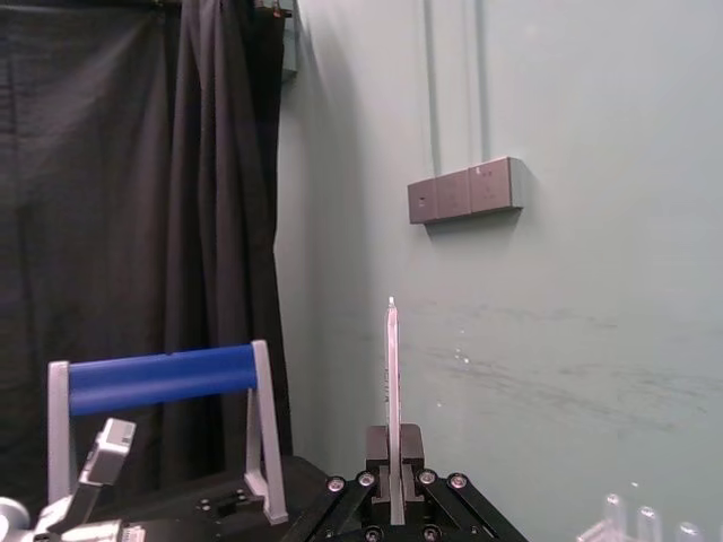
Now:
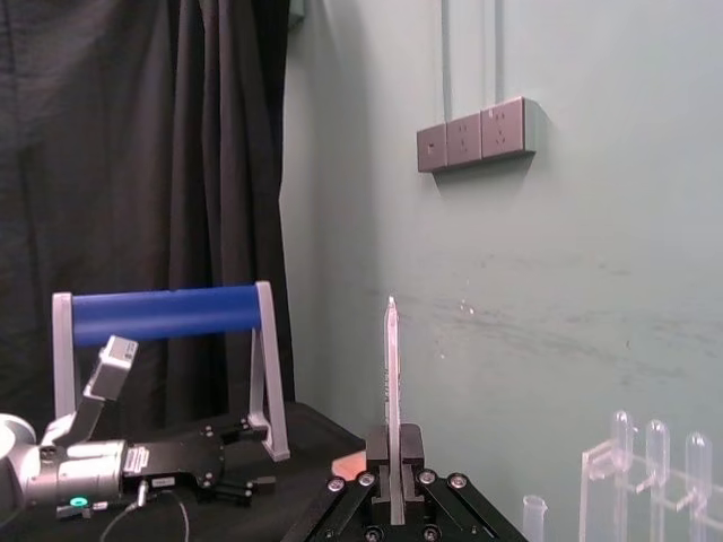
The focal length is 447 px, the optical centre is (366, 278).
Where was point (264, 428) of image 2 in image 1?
[261, 497]
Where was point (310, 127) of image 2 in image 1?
[303, 176]
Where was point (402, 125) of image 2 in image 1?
[393, 179]
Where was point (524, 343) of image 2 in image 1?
[520, 394]
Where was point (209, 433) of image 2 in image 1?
[205, 506]
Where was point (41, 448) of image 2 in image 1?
[34, 536]
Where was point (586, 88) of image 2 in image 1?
[567, 149]
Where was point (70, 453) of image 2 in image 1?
[65, 538]
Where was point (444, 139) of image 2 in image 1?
[434, 193]
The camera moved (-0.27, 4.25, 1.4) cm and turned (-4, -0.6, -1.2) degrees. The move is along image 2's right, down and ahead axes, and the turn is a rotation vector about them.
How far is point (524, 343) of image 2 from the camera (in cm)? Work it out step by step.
In image 1: (520, 394)
Lens distortion: small
Corrected for the turn = (520, 394) rotated by (4, 0.6, 1.2) degrees = (521, 365)
Shift in y = 365 - 343 = 22 px
Pixels from centre = 365 - 278 = 87 px
Depth = (focal length * move down - pixels from centre * move ahead) / shift = (447 * 4.25 - 87 * 1.4) / 22 = (1899.75 - 121.8) / 22 = 1777.95 / 22 = 80.8 cm
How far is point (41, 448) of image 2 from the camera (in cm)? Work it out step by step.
In image 1: (34, 536)
Lens distortion: small
Corrected for the turn = (34, 536) rotated by (4, 0.6, 1.2) degrees = (48, 488)
Shift in y = 488 - 448 = 40 px
Pixels from centre = 488 - 278 = 210 px
Depth = (focal length * move down - pixels from centre * move ahead) / shift = (447 * 4.25 - 210 * 1.4) / 40 = (1899.75 - 294) / 40 = 1605.75 / 40 = 40.1 cm
